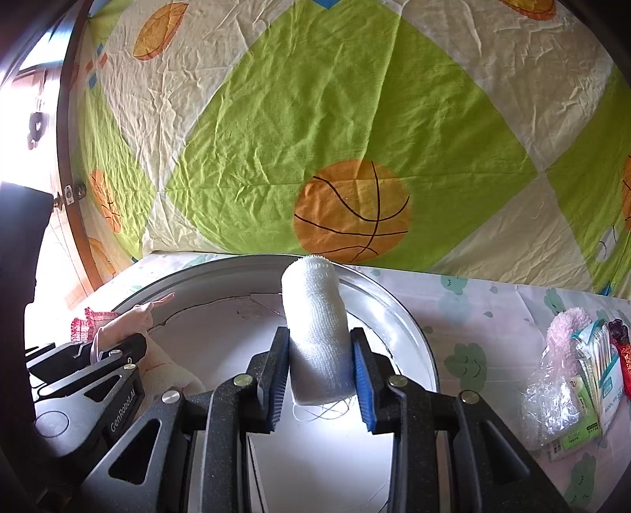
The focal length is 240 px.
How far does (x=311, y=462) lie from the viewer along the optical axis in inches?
4.63

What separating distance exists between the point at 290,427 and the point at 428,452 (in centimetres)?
12.9

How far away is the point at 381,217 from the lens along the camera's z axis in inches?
11.04

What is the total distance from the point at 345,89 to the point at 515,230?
0.281 metres

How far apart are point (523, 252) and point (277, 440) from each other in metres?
0.380

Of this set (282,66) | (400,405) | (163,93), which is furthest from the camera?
(163,93)

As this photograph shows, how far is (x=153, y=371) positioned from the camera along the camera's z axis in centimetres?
13.9

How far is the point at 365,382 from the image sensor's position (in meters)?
0.084

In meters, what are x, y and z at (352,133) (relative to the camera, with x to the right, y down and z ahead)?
(0.037, -0.149, 0.230)

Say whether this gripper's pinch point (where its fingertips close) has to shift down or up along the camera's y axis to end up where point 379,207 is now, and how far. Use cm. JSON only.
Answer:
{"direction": "up", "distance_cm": 11.2}

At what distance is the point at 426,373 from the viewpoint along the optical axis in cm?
11.8

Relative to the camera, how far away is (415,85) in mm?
182

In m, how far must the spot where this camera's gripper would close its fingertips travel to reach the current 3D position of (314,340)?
0.023

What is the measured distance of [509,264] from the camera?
278 mm

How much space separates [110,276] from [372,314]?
834 millimetres

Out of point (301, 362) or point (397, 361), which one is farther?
point (397, 361)

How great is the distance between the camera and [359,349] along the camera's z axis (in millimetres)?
101

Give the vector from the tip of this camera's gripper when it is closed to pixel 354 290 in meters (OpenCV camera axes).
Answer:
(0.031, -0.019, 0.089)

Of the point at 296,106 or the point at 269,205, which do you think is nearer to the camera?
the point at 296,106

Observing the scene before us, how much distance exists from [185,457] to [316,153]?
28.1cm

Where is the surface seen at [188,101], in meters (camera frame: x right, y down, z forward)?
(-0.185, -0.243, 0.244)

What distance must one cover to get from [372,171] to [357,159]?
21mm

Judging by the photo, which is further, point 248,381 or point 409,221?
point 409,221

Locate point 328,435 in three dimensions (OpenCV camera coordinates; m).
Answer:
(0.007, 0.111, 0.137)

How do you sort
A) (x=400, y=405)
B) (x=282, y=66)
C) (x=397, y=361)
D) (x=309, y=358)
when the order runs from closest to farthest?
(x=400, y=405) → (x=309, y=358) → (x=397, y=361) → (x=282, y=66)

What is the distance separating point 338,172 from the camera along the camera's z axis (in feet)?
0.850

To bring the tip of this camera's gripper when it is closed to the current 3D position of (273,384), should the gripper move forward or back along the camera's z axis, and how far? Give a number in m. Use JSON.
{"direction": "back", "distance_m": 0.051}
